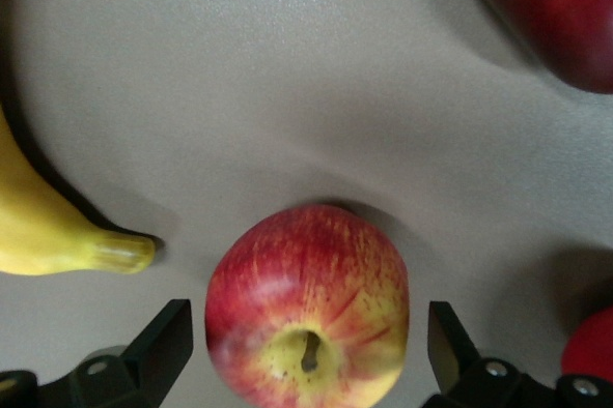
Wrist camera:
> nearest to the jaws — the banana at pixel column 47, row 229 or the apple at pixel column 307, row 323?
apple
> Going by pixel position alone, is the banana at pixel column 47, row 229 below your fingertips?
no
